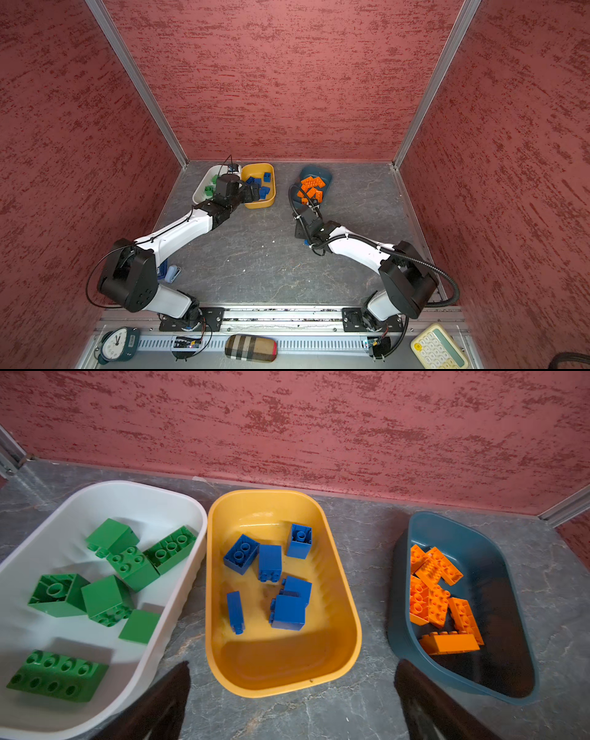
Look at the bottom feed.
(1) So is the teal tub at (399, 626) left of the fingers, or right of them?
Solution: right
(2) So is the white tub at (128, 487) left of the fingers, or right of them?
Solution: left
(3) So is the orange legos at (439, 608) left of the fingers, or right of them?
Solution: right
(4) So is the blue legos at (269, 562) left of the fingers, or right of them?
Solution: left
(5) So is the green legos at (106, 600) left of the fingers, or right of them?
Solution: left
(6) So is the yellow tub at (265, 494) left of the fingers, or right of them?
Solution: left
